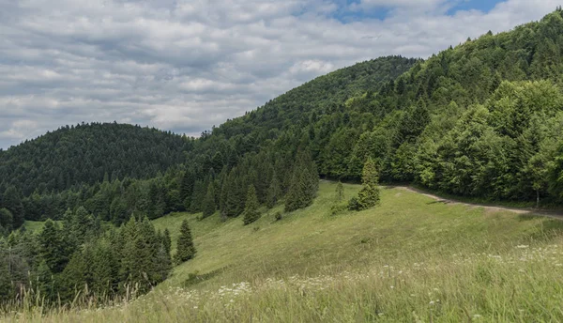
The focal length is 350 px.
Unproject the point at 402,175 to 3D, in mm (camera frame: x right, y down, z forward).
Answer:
(27727, 3129, 79875)

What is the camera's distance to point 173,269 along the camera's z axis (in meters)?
62.9

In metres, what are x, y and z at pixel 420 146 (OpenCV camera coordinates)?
(29.89, -3.12, 74.50)

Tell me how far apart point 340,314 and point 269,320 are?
90cm

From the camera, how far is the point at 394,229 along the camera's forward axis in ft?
144

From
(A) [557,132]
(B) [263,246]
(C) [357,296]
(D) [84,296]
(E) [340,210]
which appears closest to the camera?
(C) [357,296]

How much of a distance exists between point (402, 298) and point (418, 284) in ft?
1.98

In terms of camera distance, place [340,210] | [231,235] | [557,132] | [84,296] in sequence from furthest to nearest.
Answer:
[231,235], [340,210], [557,132], [84,296]

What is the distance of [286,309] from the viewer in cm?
488

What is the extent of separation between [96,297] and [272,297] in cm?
330

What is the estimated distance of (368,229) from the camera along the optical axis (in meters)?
46.9

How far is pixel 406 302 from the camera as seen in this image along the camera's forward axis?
4418 mm

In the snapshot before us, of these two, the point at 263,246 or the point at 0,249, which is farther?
the point at 0,249

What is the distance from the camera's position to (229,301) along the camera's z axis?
5793mm

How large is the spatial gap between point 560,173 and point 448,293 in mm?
36726

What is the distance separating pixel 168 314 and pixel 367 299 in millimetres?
2967

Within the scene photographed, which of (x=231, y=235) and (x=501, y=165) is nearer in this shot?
(x=501, y=165)

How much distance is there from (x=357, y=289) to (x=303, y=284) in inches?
42.6

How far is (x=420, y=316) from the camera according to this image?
3.75m

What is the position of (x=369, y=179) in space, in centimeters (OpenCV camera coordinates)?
(1620, 338, 6412)

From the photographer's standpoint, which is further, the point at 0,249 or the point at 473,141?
the point at 0,249

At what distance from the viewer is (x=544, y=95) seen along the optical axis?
54.4 metres

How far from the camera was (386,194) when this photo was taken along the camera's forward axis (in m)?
70.5
